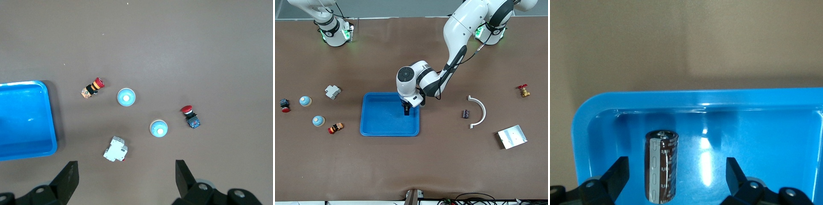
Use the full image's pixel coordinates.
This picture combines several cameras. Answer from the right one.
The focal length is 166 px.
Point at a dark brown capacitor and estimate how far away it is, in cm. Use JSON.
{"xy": [662, 167], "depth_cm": 14.4}
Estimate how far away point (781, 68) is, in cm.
16.2
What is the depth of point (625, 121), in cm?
16.2
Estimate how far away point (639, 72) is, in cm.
15.6
